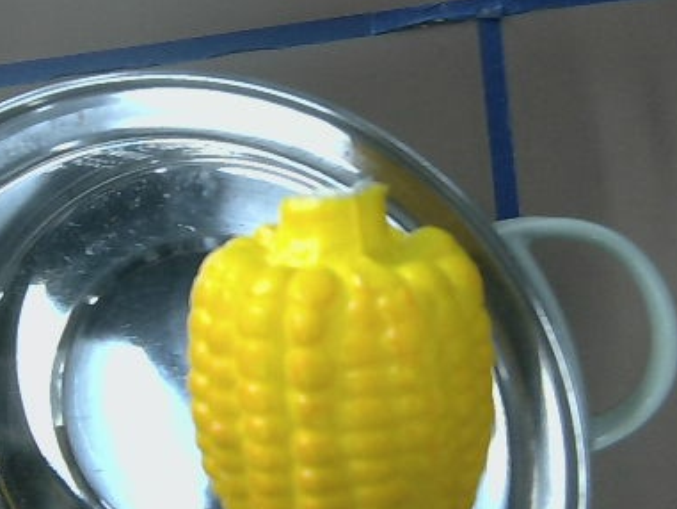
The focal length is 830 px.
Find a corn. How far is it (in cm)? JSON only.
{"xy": [342, 355], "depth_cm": 12.2}
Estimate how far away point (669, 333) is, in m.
0.24
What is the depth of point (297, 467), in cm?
12.6
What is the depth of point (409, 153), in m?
0.23
